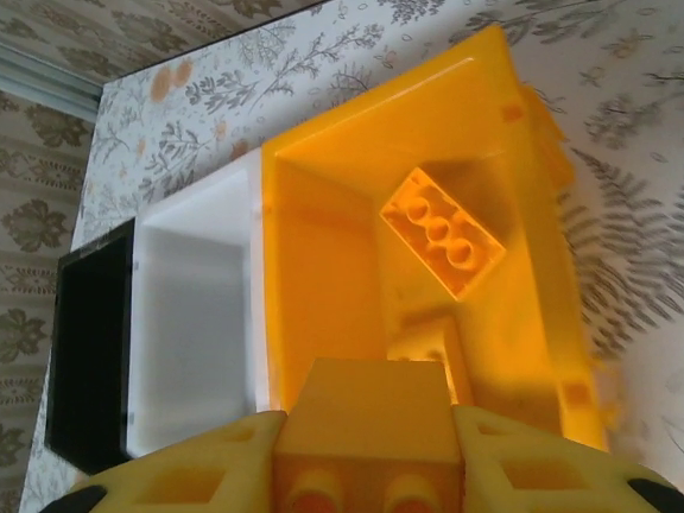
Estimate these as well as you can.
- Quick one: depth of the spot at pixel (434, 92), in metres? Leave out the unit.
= 0.174
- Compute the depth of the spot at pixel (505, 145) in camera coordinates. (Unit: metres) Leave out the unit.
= 0.149
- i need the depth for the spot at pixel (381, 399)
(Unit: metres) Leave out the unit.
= 0.090
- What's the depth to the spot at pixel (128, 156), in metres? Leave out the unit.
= 0.502
